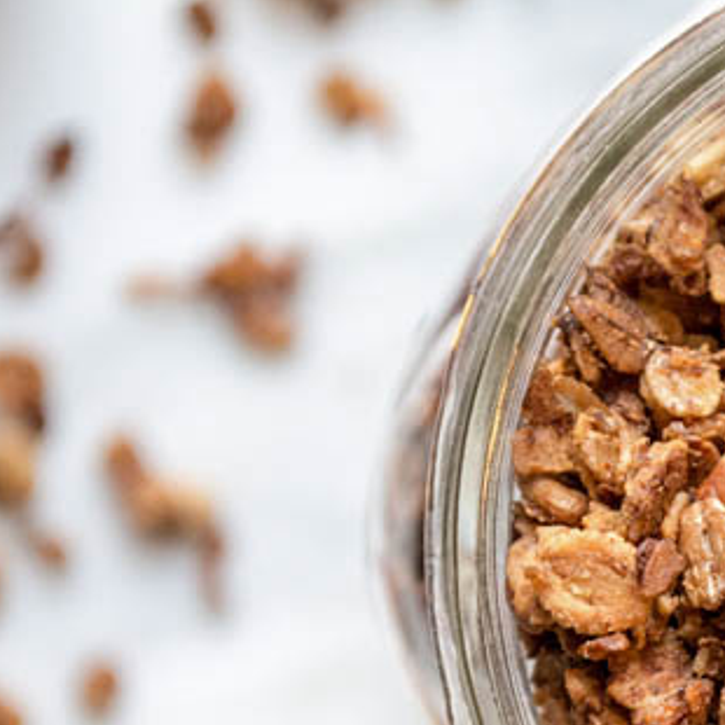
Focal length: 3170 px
Q: Say whether the scattered granola crumb seen at (x=239, y=293) is located less than 0.62 m from the camera that shot this.
A: Yes.
Q: Tell me how far into the scene the point at (x=265, y=721) sits, measured from the camera.
A: 0.308 m.
Q: If you measured straight from the point at (x=202, y=106) to the scattered granola crumb seen at (x=239, y=293) with a ruler, what would you get?
A: 0.019 m.
Q: What's the depth of the point at (x=160, y=129) in this frame?
A: 0.309 m.
Q: I want to know how far the point at (x=202, y=106) is from the camera.
A: 0.307 m.
